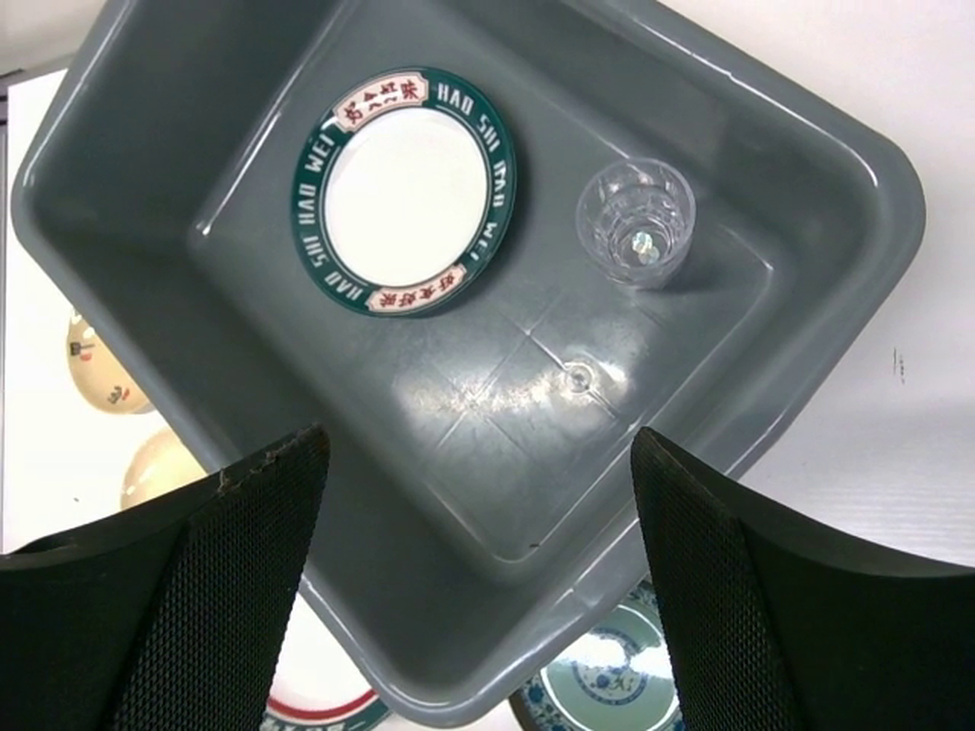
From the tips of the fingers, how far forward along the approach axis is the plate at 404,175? 34.6 cm.
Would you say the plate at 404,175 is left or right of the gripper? Left.
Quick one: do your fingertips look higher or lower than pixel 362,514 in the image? Higher.
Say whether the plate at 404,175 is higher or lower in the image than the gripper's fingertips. Higher.
